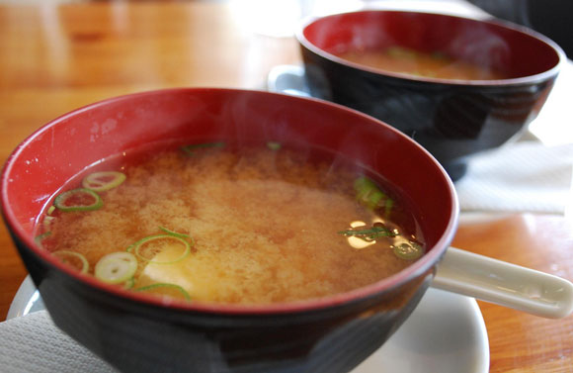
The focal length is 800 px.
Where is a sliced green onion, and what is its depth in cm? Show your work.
Pixel: (154, 251)
Edges: (127, 249), (190, 246)
Size in pixels = sqrt((190 - 127)^2 + (249 - 246)^2) = 63 px
True size ≈ 1.7 cm
Distance from the camera = focal length * true size / size in pixels = 800 * 1.7 / 63 = 21.6 cm
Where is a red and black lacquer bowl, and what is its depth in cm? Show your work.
Pixel: (429, 97)
Edges: (302, 53), (545, 97)
Size in pixels = sqrt((545 - 302)^2 + (97 - 53)^2) = 247 px
True size ≈ 9.3 cm
Distance from the camera = focal length * true size / size in pixels = 800 * 9.3 / 247 = 30.1 cm
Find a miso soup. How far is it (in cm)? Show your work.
Pixel: (230, 223)
Edges: (40, 217), (417, 229)
Size in pixels = sqrt((417 - 40)^2 + (229 - 217)^2) = 377 px
True size ≈ 11.2 cm
Distance from the camera = focal length * true size / size in pixels = 800 * 11.2 / 377 = 23.8 cm
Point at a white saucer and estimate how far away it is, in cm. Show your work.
Pixel: (406, 352)
Edges: (11, 305), (485, 344)
Size in pixels = sqrt((485 - 11)^2 + (344 - 305)^2) = 476 px
True size ≈ 13.3 cm
Distance from the camera = focal length * true size / size in pixels = 800 * 13.3 / 476 = 22.4 cm
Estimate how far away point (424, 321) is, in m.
0.232
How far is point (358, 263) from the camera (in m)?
0.225
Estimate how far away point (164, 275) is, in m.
0.215
